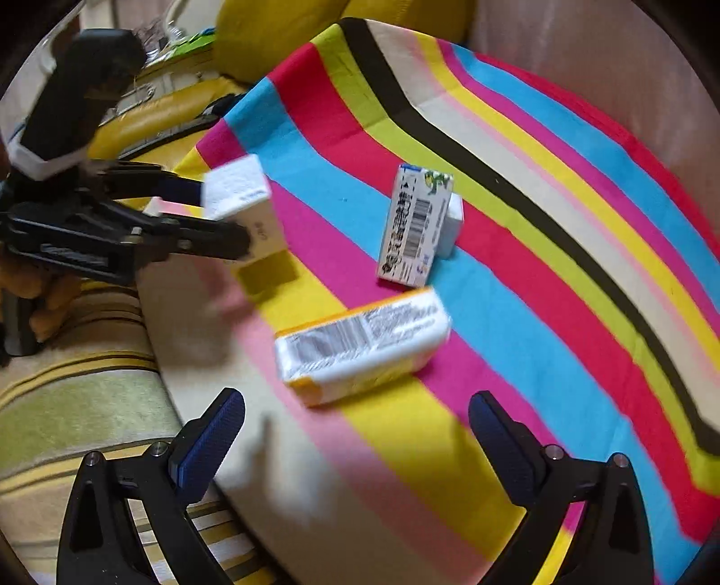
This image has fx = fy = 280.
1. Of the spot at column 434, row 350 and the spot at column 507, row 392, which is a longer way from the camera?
the spot at column 507, row 392
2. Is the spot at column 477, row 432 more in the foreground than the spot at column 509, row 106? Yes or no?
yes
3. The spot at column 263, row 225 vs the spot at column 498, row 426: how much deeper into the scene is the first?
51 mm
